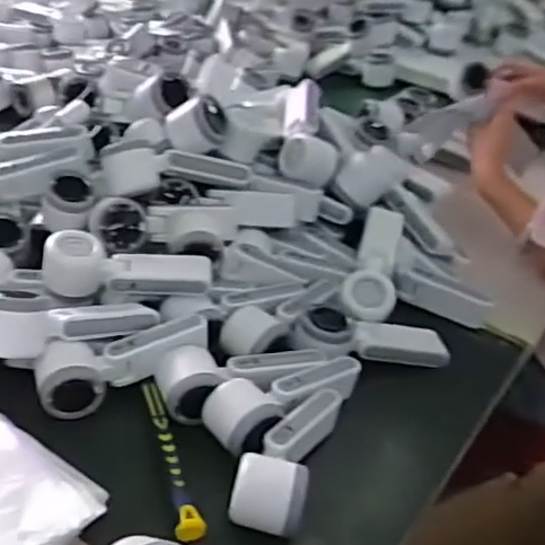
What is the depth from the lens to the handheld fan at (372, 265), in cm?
78.0
